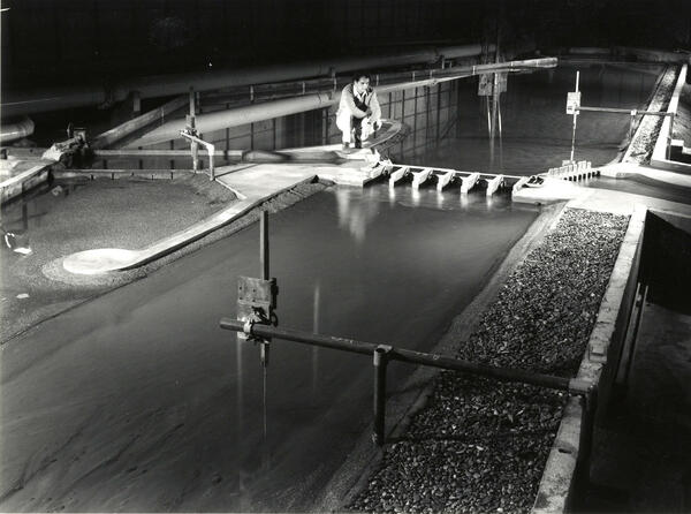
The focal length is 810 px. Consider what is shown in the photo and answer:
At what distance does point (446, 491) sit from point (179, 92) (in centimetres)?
2251

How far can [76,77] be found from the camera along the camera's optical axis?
2581 centimetres

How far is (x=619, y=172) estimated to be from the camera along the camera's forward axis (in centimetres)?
1964

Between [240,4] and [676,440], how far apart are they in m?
30.5

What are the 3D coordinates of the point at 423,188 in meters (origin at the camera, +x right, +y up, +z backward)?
(1.77, 1.56, -18.50)

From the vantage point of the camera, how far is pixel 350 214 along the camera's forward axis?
15.9m

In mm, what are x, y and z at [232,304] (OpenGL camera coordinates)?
(-1543, -650, -11055)

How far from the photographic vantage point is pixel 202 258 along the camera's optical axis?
12.9 metres

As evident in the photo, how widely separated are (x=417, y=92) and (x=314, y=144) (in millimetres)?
13462

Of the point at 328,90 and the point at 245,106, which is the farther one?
the point at 328,90

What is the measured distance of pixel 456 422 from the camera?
7824 mm

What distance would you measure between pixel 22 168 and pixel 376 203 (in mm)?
7511

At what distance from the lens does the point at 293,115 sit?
30.2 meters

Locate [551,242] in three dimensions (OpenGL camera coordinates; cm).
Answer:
(351, 25, -1387)

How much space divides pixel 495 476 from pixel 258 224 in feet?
28.9

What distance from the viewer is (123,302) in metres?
11.1

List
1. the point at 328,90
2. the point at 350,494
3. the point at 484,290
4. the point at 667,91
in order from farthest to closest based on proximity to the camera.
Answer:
the point at 667,91 > the point at 328,90 > the point at 484,290 > the point at 350,494

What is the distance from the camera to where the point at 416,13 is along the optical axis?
171 ft

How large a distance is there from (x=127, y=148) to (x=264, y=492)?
15.7 m

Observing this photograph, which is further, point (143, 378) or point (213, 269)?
point (213, 269)

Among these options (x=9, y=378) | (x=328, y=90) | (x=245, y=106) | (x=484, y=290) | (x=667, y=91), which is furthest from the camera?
(x=667, y=91)

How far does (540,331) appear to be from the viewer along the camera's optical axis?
1007 centimetres

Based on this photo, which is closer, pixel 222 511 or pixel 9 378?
pixel 222 511
